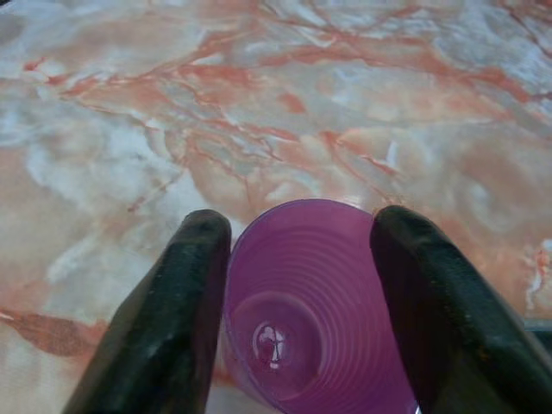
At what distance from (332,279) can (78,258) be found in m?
0.137

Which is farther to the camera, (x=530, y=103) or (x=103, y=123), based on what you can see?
(x=530, y=103)

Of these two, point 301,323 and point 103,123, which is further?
point 103,123

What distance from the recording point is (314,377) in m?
0.165

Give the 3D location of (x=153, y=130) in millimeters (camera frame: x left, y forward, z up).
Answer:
(90, 249, 56)

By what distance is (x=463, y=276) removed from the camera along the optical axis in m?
0.065

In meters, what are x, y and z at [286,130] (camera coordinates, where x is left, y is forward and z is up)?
(-0.006, 0.275, 0.061)

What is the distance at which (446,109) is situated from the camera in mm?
336

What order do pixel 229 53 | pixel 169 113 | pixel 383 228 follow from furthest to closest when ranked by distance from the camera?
pixel 229 53, pixel 169 113, pixel 383 228

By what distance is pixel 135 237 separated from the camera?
201 millimetres

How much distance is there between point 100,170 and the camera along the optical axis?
22.2 centimetres

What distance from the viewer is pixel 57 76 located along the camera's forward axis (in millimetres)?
260

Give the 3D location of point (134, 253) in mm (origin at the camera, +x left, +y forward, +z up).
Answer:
(82, 196, -25)

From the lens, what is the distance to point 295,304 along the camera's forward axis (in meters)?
0.170

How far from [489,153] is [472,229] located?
9.6cm

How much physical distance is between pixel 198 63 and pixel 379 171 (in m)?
0.179

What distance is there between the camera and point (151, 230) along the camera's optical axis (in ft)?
0.675

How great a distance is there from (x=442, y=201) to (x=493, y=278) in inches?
2.53

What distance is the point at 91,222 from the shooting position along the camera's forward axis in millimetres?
201

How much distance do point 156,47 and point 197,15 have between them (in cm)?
6.9

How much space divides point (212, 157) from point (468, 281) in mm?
205

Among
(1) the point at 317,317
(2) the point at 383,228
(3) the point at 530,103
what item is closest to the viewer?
(2) the point at 383,228
